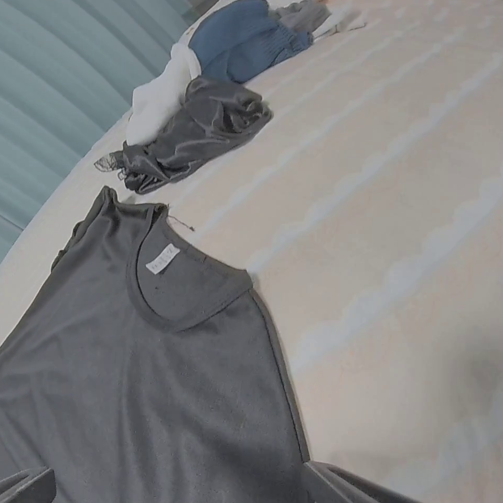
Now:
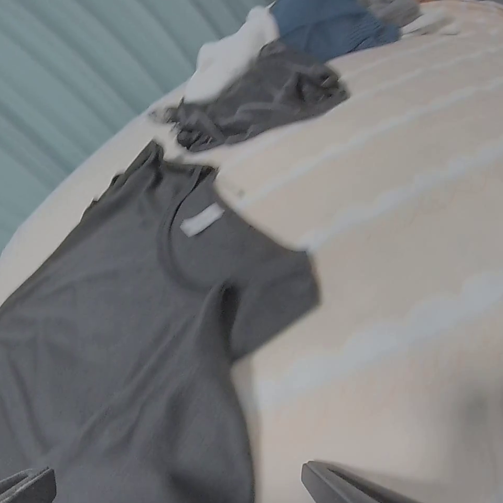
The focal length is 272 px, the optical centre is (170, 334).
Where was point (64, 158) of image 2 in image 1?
[19, 210]
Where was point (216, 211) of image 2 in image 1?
[173, 247]
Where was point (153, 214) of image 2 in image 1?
[118, 258]
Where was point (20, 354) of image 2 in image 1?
[19, 411]
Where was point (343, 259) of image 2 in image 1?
[286, 275]
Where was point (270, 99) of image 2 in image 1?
[202, 134]
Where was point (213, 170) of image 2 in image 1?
[164, 207]
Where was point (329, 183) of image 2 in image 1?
[265, 206]
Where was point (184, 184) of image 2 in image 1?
[141, 225]
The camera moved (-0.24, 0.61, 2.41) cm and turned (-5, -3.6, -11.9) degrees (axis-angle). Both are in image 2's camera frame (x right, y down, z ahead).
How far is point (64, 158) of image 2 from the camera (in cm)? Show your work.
Same point in image 1: (19, 210)
Lens distortion: too large to triangulate
Depth ≈ 140.9 cm
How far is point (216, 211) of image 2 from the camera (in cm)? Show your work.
Same point in image 1: (173, 247)
Lens distortion: too large to triangulate
Depth ≈ 21.4 cm
